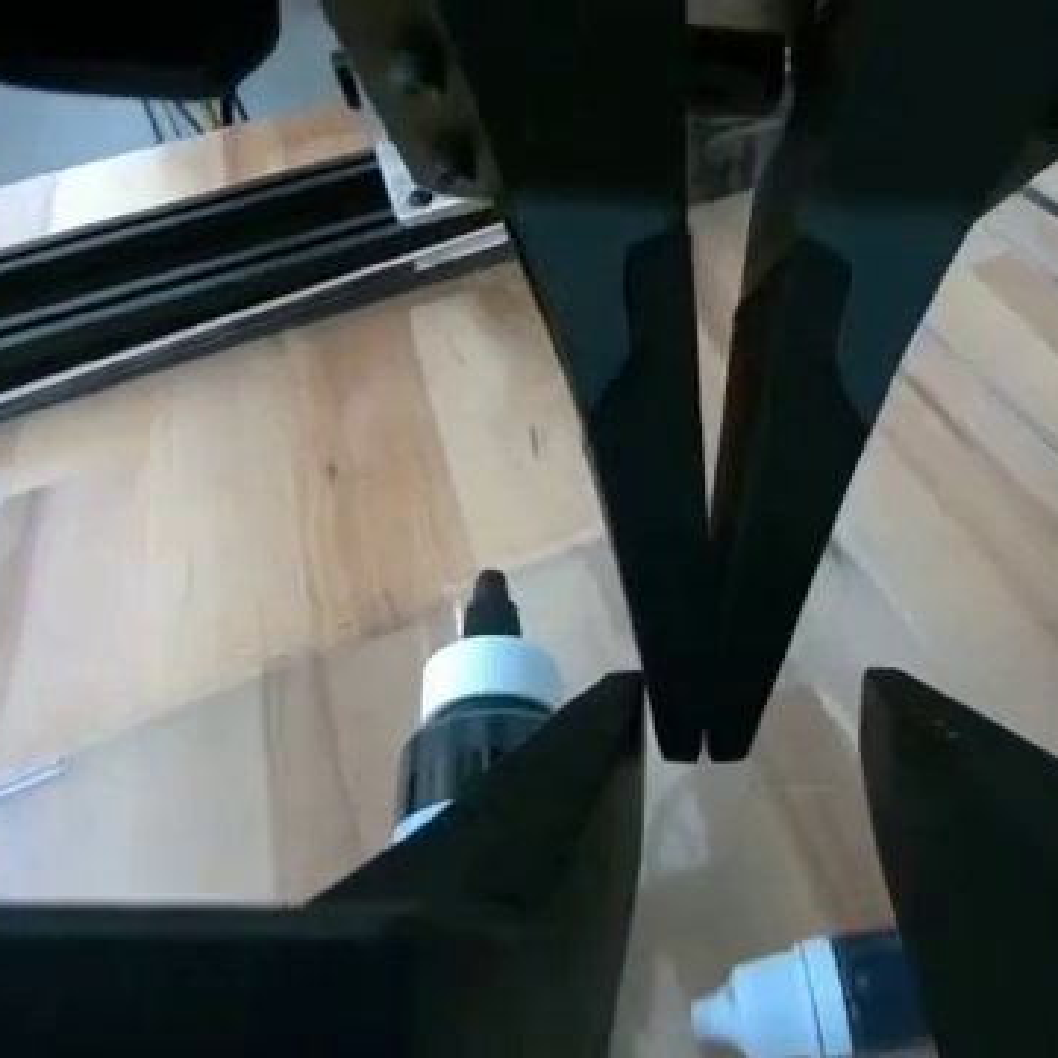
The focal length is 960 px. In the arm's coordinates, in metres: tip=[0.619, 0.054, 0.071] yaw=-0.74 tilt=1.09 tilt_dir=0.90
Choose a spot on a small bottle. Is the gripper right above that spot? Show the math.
Small bottle: pixel (815, 1000)
Spot straight below the gripper: (763, 703)
Gap right in the picture ≈ 0.004 m
Gap up in the picture ≈ -0.014 m
Picture right, in the arm's axes = (cos(yaw), sin(yaw)) = (cos(-0.74), sin(-0.74)) = (0.738, -0.674)
Picture up, in the arm's axes = (-sin(yaw), cos(yaw)) = (0.674, 0.738)
Move = gap right · picture right + gap up · picture up = 0.004 · (0.738, -0.674) + (-0.014) · (0.674, 0.738) = (-0.006, -0.013) m
New position = tip + move = (0.619, 0.054) + (-0.006, -0.013) = (0.613, 0.041) m
Distance to move = √((-0.006)² + (-0.013)²) = 0.014 m
Lined up (within 0.02 m)? 0.014 < 0.02, so yes
